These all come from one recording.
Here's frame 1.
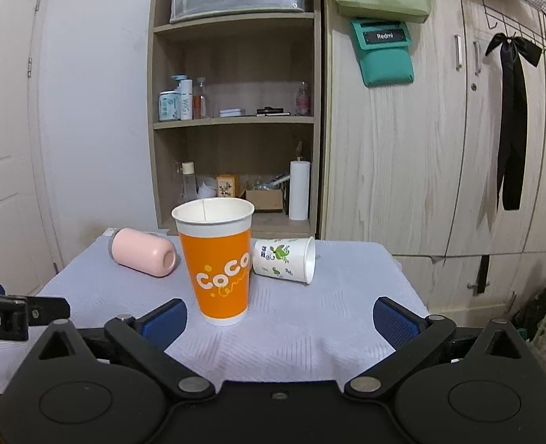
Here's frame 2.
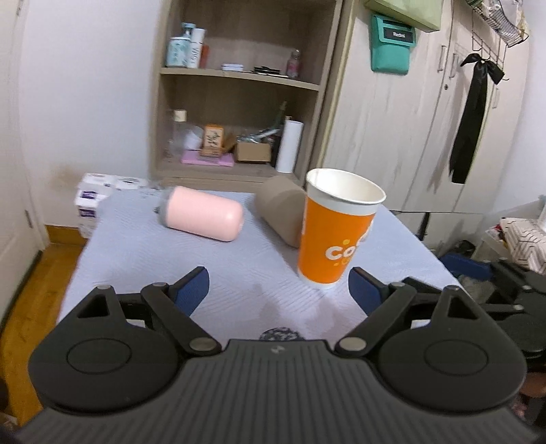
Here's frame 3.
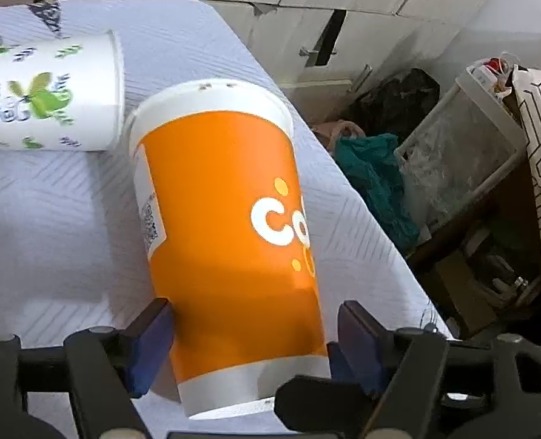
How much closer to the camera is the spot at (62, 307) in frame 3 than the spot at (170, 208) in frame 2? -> 13.7 cm
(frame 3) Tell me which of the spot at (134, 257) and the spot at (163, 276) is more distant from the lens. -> the spot at (134, 257)
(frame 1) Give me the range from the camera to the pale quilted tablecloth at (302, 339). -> 30.4 cm
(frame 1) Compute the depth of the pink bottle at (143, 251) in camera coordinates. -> 40.8 cm
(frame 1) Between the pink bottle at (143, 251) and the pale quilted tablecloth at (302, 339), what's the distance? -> 26.8 cm
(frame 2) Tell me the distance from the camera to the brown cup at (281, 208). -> 36.4 cm
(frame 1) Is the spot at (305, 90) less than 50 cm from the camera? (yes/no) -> no
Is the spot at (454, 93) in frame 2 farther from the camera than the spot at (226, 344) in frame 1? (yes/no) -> yes
